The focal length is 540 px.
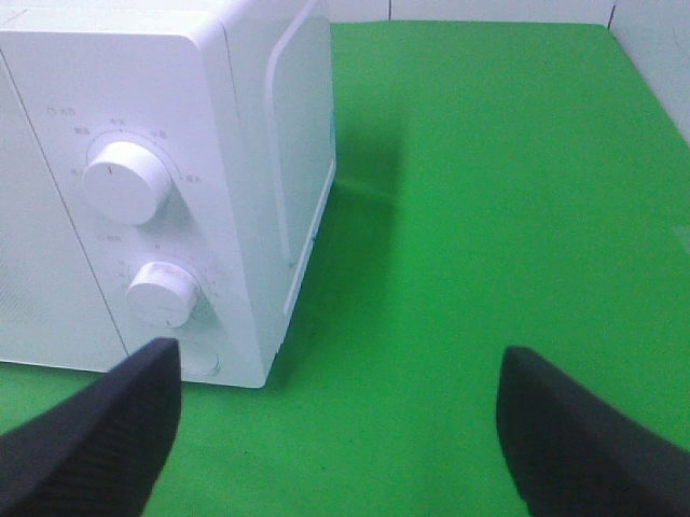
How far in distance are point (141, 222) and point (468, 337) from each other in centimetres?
25.9

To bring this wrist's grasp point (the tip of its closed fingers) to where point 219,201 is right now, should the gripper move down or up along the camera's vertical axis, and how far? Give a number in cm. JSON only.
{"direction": "up", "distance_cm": 5.0}

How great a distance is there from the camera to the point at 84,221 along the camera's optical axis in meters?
0.290

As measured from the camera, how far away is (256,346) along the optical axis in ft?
1.109

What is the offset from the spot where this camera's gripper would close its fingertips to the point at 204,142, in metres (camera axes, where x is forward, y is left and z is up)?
(0.130, 0.066, 0.076)

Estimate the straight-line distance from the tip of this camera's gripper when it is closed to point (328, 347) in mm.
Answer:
294

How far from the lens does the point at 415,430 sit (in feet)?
1.162

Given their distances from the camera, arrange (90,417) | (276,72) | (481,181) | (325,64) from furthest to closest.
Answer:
1. (481,181)
2. (325,64)
3. (276,72)
4. (90,417)

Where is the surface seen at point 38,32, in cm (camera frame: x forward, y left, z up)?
(22.8, 12.8, 8.6)

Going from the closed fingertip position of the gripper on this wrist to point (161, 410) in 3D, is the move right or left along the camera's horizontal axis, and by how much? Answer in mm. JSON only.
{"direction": "left", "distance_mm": 35}

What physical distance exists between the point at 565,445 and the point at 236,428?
302 millimetres

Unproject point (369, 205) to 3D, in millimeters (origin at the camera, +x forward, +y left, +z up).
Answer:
(551, -24, 35)

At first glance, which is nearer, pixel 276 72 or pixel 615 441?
pixel 615 441

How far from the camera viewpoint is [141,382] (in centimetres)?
9.4

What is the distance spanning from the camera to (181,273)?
299mm

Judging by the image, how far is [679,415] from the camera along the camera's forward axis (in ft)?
1.177

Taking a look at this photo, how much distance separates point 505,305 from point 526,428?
0.348m

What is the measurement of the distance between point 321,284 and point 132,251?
194 mm

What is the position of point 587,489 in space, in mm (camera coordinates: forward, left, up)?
(84, -37, -39)

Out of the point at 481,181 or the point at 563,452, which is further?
the point at 481,181

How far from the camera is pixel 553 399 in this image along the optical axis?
0.311 feet

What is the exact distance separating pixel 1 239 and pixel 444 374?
29.4 centimetres

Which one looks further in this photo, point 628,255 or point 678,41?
point 678,41

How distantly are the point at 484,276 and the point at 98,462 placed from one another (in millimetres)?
418

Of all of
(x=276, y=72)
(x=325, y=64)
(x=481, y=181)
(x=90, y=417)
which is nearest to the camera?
(x=90, y=417)

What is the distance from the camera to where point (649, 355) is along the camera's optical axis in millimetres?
397

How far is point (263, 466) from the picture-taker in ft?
1.104
